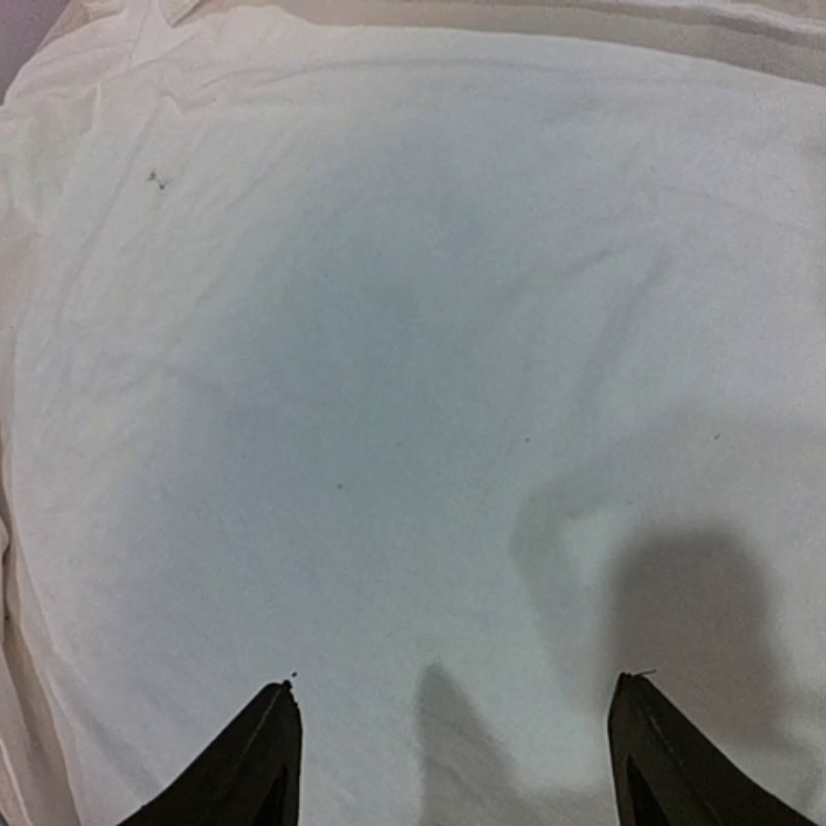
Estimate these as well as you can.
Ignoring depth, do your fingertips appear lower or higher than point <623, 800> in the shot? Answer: higher
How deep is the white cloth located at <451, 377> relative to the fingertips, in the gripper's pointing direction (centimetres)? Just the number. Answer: 9.3
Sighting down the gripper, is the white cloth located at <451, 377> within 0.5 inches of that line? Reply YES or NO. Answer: NO
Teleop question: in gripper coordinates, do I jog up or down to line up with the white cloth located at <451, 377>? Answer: up
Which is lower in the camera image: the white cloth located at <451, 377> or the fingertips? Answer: the fingertips
